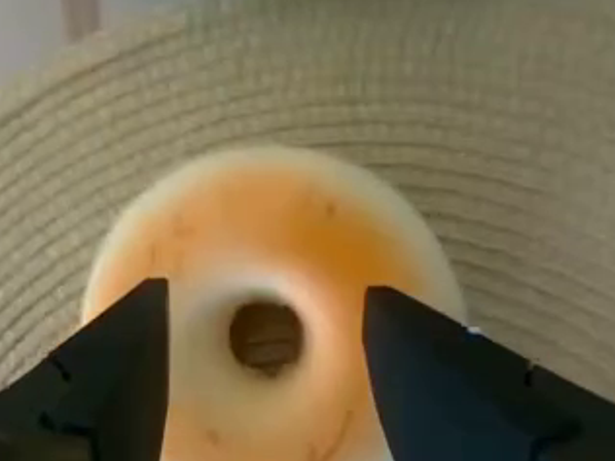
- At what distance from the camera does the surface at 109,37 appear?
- About 15.9 centimeters.
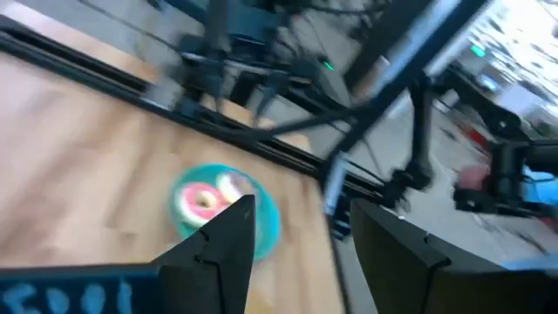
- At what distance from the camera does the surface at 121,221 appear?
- About 39.8 centimeters.
